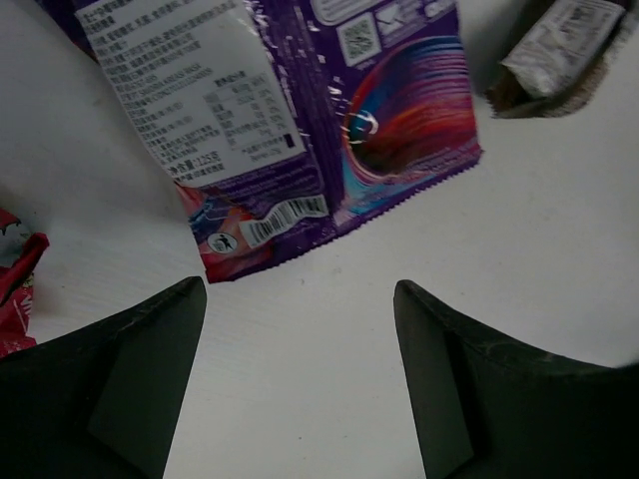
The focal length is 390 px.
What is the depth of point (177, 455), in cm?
26.1
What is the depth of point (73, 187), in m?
0.15
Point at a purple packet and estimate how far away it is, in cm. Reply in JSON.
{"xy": [296, 117], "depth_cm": 12.4}
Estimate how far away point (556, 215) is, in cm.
24.0
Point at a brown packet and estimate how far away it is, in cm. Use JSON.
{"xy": [511, 102], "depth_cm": 15.8}
